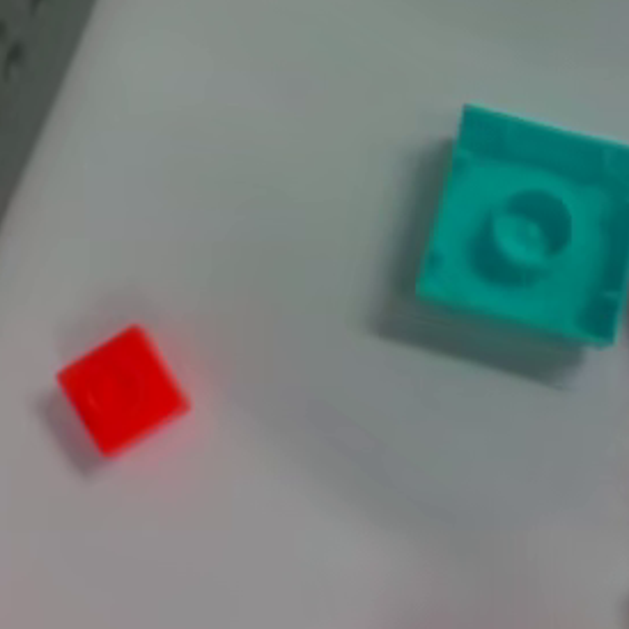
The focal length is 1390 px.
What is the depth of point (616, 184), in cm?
22.1
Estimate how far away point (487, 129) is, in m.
0.222
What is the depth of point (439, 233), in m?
0.220
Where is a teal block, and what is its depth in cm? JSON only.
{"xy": [538, 223], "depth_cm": 22.3}
